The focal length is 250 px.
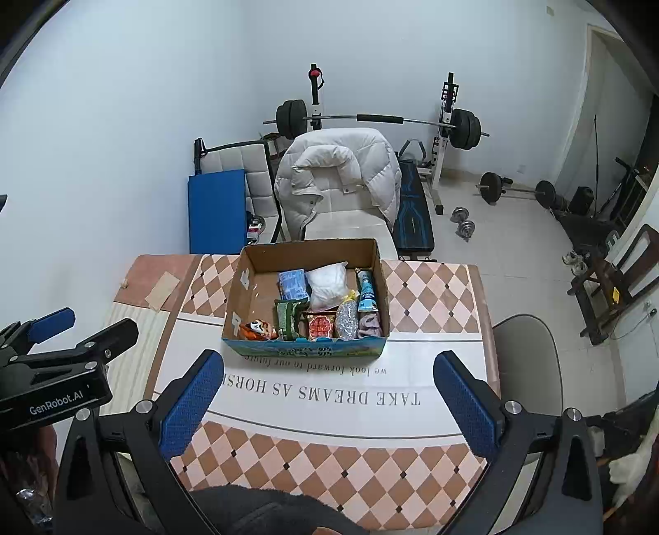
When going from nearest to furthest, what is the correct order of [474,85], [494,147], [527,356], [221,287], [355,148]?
[527,356] < [221,287] < [355,148] < [474,85] < [494,147]

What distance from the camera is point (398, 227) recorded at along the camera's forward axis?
157.2 centimetres

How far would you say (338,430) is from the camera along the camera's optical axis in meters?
0.45

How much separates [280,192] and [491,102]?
1911 mm

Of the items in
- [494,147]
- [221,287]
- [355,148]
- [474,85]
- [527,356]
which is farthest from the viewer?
[494,147]

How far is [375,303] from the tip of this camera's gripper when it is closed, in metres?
0.42

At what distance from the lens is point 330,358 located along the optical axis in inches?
21.17

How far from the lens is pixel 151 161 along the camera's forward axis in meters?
0.77

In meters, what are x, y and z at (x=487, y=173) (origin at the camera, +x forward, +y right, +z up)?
(1.783, 1.416, 0.933)

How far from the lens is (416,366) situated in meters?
0.51

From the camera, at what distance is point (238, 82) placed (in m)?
1.24

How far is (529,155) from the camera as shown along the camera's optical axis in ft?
5.41

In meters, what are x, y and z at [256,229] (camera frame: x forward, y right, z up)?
(1.199, -0.350, 0.244)

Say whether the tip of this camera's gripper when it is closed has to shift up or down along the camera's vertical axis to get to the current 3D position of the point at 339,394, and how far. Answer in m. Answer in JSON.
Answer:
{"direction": "down", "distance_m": 0.204}

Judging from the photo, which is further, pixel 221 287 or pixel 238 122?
pixel 238 122

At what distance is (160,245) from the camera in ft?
3.00

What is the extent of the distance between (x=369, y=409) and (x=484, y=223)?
1.87m

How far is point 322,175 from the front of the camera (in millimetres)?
1098

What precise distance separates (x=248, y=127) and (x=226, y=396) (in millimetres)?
1764

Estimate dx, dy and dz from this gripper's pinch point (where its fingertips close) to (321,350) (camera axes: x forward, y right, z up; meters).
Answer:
(0.366, -0.014, -0.108)

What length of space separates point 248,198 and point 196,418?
1.28 meters

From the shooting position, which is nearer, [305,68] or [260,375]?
[260,375]

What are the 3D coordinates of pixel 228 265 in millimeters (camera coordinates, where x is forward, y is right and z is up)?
(715, -294, 39)

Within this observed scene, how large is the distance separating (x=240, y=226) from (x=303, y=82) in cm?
137.2

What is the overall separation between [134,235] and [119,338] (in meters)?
0.92

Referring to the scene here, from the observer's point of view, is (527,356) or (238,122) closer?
(527,356)

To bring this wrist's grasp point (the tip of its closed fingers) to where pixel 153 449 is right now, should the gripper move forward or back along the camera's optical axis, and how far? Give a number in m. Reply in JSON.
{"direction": "back", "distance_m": 0.082}
